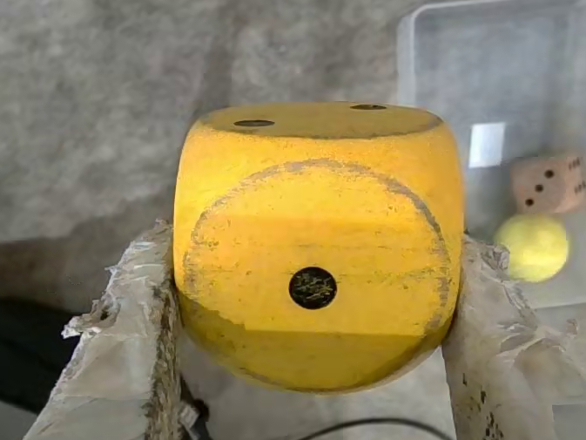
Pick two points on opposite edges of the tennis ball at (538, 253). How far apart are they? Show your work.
Real span ~ 6.9 cm
Endpoints: (520, 214), (550, 279)
Apparent span = sqrt((550 - 520)**2 + (279 - 214)**2) = 72 px
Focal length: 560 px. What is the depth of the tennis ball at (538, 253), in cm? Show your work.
Distance from the camera = focal length * real span / apparent span = 560 * 6.9 / 72 = 53.7 cm
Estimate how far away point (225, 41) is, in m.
0.48
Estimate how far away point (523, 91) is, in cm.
50.8
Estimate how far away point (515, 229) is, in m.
0.52
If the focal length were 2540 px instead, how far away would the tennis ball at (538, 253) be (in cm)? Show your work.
Distance from the camera = focal length * real span / apparent span = 2540 * 6.9 / 72 = 243.4 cm
